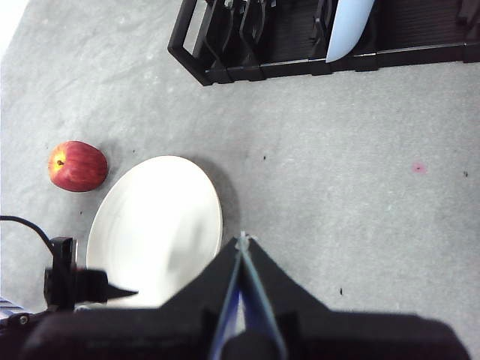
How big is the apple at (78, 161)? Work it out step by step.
Real size ≈ 7.1 cm
Edges: (78, 141), (78, 191)
Apparent size = 191 - 141 = 50 px
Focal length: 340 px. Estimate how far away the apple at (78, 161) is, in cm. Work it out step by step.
Distance from the camera = focal length · real size / apparent size = 340 · 7.1 / 50 = 48.3 cm
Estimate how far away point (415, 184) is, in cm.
30.9
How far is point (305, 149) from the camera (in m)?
0.371
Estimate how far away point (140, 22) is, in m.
0.595
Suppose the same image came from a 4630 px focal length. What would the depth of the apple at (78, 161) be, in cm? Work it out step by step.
Distance from the camera = focal length · real size / apparent size = 4630 · 7.1 / 50 = 657.5 cm
